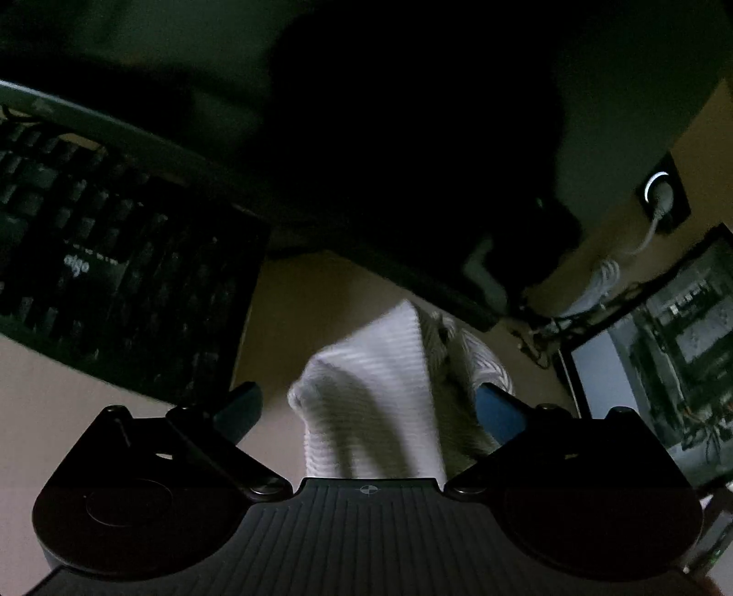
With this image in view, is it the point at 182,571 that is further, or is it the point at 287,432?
the point at 287,432

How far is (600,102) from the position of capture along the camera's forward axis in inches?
5.65

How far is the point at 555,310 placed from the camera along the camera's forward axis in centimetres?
56.4

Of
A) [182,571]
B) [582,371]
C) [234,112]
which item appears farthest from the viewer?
[582,371]

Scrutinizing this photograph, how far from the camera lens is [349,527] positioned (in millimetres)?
50

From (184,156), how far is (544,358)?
570 mm

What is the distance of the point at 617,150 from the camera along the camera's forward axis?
0.16 meters

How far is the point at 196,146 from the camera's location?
0.16m

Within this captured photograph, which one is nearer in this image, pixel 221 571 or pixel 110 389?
pixel 221 571

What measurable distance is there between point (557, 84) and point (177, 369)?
0.893 ft

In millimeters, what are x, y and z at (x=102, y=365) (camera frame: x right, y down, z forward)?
(-146, 33, 147)

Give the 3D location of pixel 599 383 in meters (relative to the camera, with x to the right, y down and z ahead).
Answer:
(0.381, 0.127, 0.460)

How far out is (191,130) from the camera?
154mm

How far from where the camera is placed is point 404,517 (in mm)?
52

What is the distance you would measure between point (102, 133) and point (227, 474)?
0.20 m

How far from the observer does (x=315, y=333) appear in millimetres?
281

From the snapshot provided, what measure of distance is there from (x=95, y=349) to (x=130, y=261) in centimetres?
5.6
